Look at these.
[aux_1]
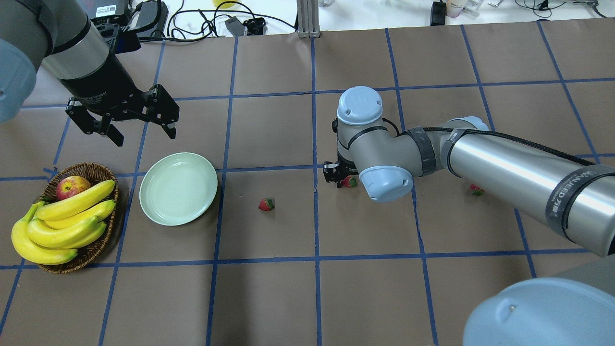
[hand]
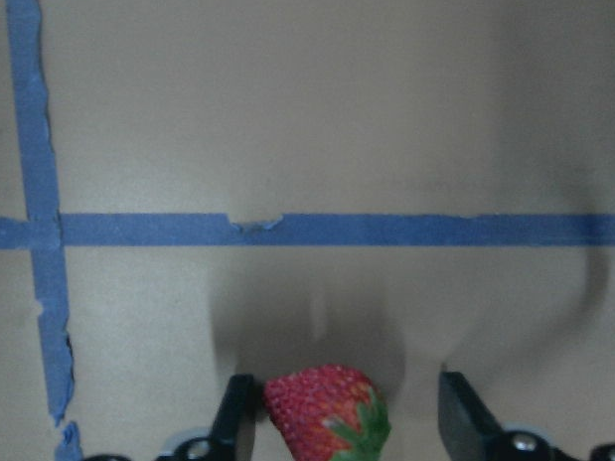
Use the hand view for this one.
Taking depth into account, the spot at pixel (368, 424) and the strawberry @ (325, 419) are 0.5 in apart.
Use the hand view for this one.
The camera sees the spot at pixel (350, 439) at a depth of 4.8 in.
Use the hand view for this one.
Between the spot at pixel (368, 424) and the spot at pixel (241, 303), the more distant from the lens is the spot at pixel (241, 303).
